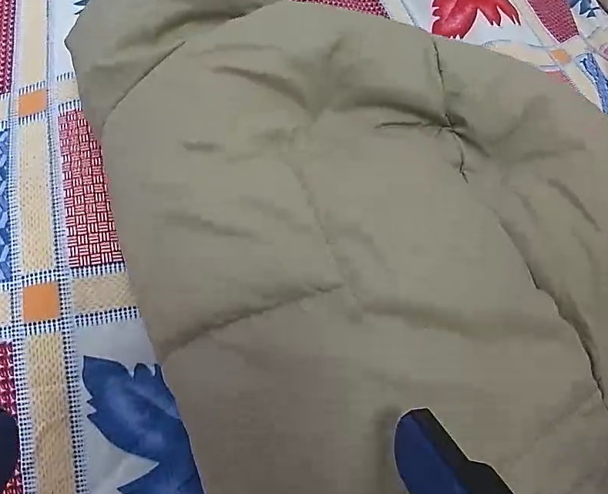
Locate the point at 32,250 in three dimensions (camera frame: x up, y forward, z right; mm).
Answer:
(0, 209, -133)

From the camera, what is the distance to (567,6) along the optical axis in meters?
0.441

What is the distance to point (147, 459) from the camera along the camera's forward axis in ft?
0.636

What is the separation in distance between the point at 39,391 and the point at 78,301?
4.8cm

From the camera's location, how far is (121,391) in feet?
0.664

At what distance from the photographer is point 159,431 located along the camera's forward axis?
0.661 feet

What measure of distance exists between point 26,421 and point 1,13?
278mm

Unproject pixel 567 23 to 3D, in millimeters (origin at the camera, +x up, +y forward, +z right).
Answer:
(245, 429, 304)

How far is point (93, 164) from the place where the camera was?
235 millimetres

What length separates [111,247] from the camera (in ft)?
0.743

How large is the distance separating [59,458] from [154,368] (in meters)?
0.063

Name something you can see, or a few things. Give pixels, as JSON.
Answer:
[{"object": "folded khaki padded jacket", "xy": [387, 245]}]

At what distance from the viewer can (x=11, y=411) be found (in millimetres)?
180

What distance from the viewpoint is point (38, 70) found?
251 millimetres

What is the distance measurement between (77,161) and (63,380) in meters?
0.117
